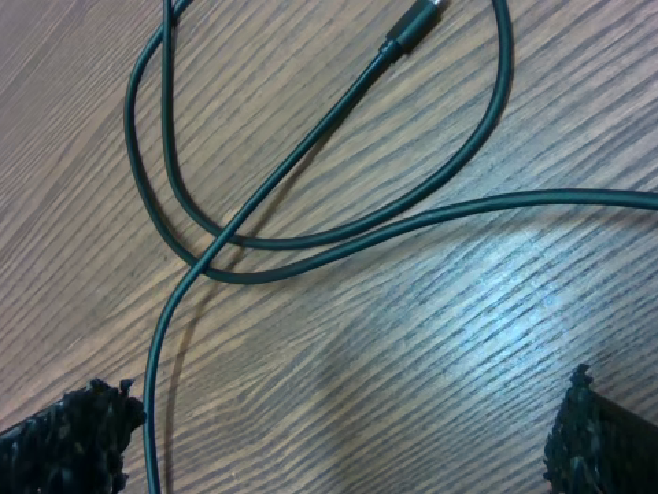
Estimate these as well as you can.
Is the gap between the camera and the spot at <280, 328> smaller than 10 cm?
No.

closer to camera: the spot at <558, 103> or the spot at <132, 39>?
Pretty sure it's the spot at <558, 103>.

Give the depth of the spot at <167, 465> relative to the camera.
About 19.3 cm.

Is the spot at <580, 195> set back farther from the camera than the spot at <218, 463>?
No.

Range to the spot at <417, 131>?
About 17.1 cm.

